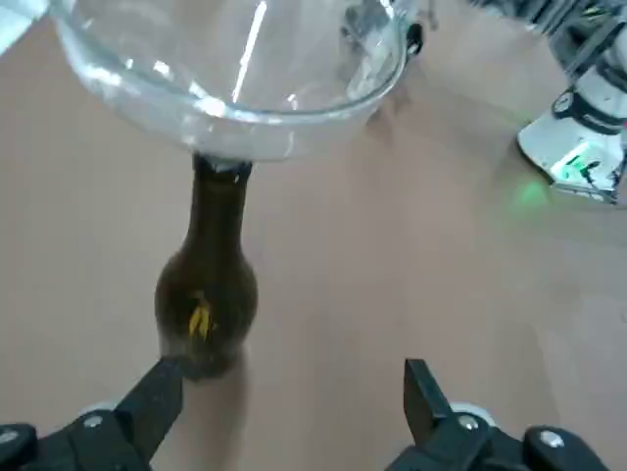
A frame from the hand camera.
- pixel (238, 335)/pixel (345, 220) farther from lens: Pixel (345, 220)
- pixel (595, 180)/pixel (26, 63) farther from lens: Pixel (595, 180)
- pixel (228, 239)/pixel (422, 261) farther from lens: Pixel (422, 261)
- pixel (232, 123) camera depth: 0.111 metres
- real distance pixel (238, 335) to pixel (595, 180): 0.799 metres
